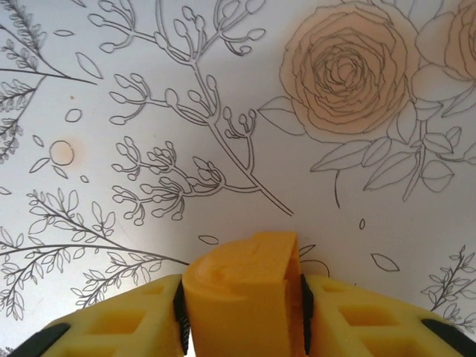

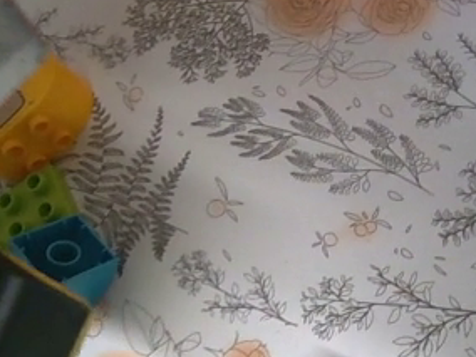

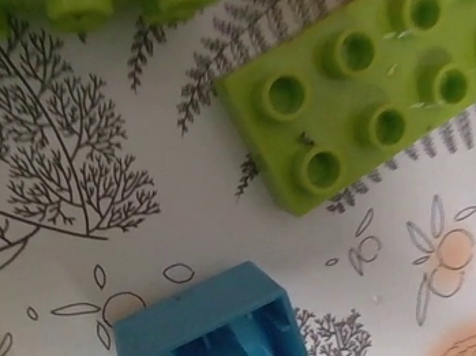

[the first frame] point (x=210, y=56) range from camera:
8.9 centimetres
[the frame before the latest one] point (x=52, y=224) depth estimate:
28.4 centimetres
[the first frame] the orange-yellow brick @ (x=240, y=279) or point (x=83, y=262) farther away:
point (x=83, y=262)
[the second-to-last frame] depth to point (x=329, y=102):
27.6 centimetres
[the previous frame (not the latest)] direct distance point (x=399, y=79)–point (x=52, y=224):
15.7 centimetres
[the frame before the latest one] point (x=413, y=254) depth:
24.2 centimetres
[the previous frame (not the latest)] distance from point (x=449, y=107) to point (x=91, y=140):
16.4 centimetres
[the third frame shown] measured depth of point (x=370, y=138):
10.4 centimetres
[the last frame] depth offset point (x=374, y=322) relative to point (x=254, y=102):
2.8 centimetres
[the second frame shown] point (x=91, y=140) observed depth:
31.6 centimetres
